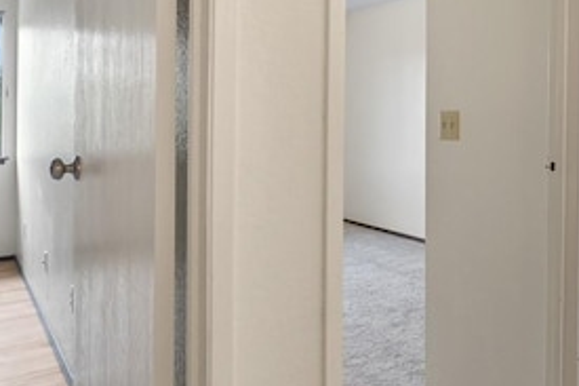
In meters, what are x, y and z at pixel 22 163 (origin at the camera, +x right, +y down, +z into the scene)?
(-1.89, -0.26, 5.03)

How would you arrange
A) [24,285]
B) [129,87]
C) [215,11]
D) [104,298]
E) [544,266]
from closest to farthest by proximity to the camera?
[215,11], [129,87], [104,298], [544,266], [24,285]

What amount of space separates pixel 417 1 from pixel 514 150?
4.07 meters

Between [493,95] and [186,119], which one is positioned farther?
[493,95]

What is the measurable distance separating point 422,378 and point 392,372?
6.0 inches

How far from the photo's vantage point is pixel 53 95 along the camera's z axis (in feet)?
8.63

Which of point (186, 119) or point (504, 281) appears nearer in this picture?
point (186, 119)

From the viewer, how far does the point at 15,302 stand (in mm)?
4537

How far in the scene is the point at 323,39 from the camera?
111 cm

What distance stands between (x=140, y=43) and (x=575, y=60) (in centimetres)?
112

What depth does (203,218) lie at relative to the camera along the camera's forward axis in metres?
1.08

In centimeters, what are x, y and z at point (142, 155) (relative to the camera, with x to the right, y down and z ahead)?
(-25, -7, 118)

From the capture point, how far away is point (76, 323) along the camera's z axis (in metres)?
1.91

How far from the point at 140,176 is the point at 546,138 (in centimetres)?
122

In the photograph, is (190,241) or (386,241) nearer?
(190,241)

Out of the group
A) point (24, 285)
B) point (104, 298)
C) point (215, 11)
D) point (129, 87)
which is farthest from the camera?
point (24, 285)

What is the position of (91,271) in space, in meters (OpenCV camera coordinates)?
(-0.46, 0.18, 1.68)

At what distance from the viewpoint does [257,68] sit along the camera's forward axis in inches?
42.4

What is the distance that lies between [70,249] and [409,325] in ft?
6.26

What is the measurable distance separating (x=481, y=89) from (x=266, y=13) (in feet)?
4.02

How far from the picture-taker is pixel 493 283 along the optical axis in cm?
206

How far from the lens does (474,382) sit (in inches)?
86.3

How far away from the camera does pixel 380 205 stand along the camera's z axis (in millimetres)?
6359
